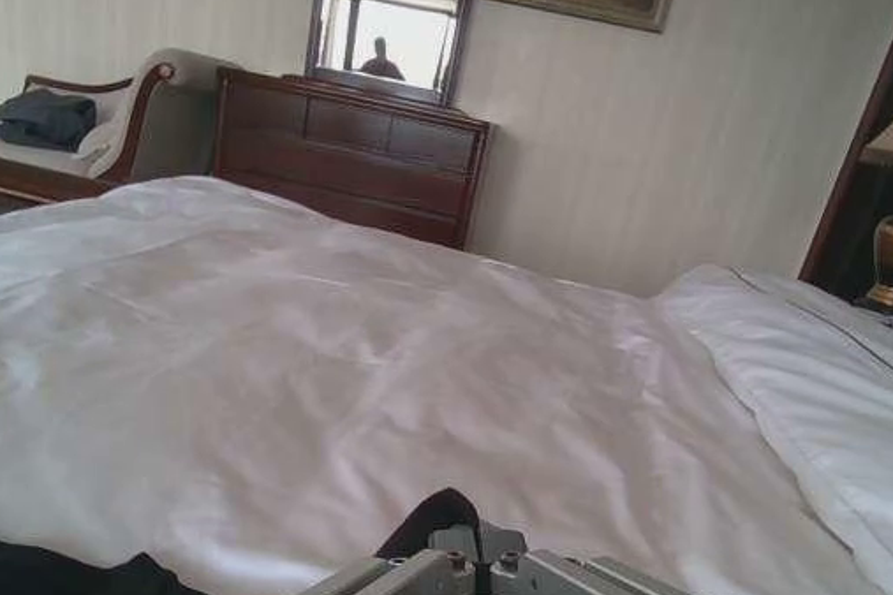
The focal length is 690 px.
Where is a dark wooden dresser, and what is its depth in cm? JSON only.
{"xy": [386, 162], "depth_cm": 289.0}
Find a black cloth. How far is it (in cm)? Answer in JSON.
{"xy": [34, 118], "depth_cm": 293.0}
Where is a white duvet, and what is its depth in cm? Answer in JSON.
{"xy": [219, 379], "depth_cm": 62.8}
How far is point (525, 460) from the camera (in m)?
0.611
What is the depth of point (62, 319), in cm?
67.1
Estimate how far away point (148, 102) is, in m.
2.679
